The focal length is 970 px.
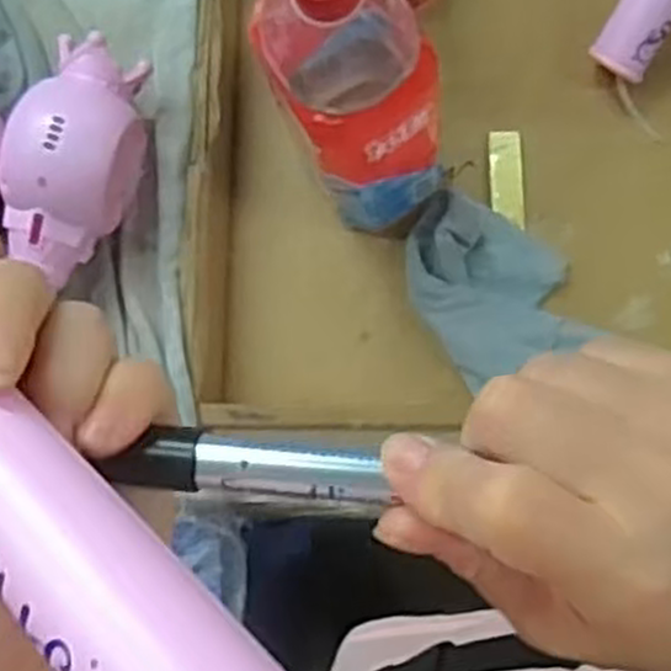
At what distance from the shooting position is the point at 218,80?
604mm

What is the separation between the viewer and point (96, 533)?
0.197m

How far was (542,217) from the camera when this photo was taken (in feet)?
1.985

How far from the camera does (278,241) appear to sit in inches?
24.50

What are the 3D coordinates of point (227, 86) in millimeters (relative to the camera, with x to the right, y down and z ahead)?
(-67, -154, 621)

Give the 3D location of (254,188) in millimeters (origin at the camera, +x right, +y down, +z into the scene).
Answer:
(-51, -93, 632)

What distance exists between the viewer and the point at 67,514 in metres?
0.200

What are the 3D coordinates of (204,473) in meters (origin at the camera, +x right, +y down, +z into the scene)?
(-0.033, 0.035, 0.244)

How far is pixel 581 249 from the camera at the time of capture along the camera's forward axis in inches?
23.67

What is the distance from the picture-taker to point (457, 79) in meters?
0.631

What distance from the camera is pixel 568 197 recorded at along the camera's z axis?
1.991ft

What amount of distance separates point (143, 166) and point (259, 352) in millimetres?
130

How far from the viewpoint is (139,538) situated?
199mm

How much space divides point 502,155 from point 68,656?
49.0 cm

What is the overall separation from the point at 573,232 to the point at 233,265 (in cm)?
21.4

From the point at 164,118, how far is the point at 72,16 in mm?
93
